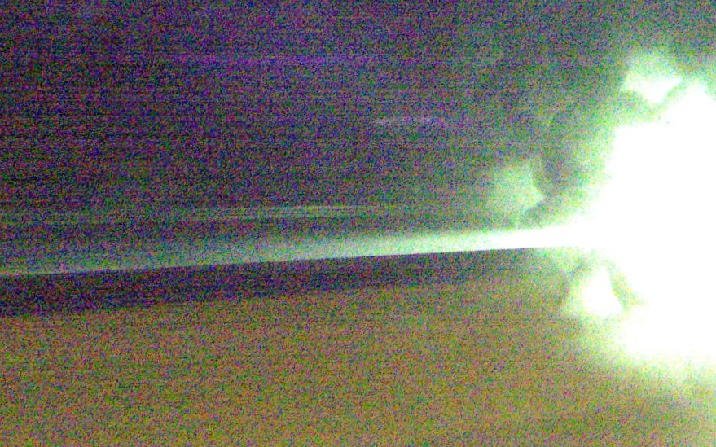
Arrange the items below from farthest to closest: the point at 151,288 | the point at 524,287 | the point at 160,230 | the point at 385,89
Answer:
the point at 385,89 → the point at 160,230 → the point at 151,288 → the point at 524,287

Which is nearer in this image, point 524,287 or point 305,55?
point 524,287

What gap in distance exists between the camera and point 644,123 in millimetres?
41702

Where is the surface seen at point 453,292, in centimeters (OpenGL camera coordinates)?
(40, -28, -340)

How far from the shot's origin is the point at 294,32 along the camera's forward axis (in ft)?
177

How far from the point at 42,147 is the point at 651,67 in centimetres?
3500

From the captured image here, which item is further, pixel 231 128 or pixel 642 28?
pixel 231 128

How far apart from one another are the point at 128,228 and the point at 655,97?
2864 cm

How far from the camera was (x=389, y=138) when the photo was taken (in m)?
61.0

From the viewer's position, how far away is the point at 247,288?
335cm

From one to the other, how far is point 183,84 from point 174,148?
14.9ft

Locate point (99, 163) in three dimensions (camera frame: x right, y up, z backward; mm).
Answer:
(-8549, 2071, -29819)

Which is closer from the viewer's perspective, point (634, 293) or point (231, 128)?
point (634, 293)

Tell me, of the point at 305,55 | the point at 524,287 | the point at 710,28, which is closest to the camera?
the point at 524,287

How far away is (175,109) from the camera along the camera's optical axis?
61105 millimetres

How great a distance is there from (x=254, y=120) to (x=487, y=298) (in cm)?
5365

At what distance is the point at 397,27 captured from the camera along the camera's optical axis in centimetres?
5899

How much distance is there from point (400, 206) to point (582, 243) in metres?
17.8

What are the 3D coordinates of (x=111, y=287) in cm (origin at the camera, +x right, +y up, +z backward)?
(-112, -28, -416)

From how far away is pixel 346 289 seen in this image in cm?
325

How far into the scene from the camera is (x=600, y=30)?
43.4 metres

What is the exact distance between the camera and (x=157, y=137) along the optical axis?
202 feet

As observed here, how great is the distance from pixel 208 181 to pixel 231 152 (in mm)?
29528
